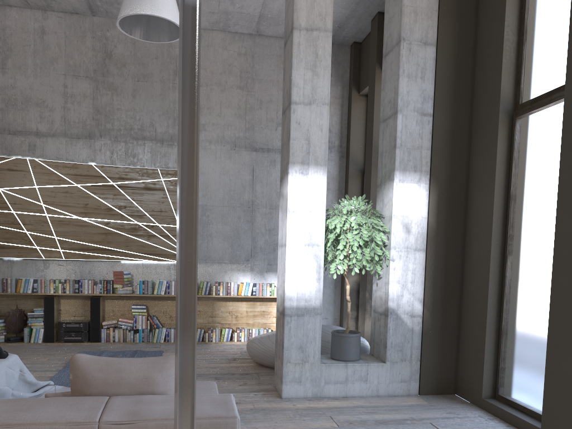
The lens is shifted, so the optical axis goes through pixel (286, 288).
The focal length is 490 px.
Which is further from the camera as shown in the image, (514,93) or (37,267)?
(37,267)

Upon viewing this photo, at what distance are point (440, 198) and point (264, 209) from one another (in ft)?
12.1

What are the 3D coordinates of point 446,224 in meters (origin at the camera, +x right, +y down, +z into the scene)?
(1.75, -0.69, 5.36)

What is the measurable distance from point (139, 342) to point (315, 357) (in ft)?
12.4

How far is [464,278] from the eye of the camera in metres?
5.40

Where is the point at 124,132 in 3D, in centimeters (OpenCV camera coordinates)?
(-259, -251, 786)

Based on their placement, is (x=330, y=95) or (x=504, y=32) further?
(x=330, y=95)

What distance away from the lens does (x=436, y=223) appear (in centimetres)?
534

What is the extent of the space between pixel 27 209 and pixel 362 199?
519 centimetres

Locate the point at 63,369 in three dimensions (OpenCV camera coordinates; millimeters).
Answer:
(-2753, 1004, 6058)

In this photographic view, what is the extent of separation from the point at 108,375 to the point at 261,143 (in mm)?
6506

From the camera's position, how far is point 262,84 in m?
8.22

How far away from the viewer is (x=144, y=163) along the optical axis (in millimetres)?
7957

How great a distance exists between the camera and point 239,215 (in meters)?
8.31

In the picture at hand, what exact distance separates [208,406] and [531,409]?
3460 mm

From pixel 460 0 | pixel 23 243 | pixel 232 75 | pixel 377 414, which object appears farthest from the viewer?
pixel 232 75

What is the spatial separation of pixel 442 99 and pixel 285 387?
3.50 metres

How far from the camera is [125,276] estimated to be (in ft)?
25.4

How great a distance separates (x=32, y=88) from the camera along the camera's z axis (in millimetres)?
7559

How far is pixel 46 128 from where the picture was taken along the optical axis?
301 inches

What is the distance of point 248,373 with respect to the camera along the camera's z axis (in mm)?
6182

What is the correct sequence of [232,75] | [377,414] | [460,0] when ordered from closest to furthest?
[377,414]
[460,0]
[232,75]

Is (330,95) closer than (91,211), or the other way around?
(91,211)
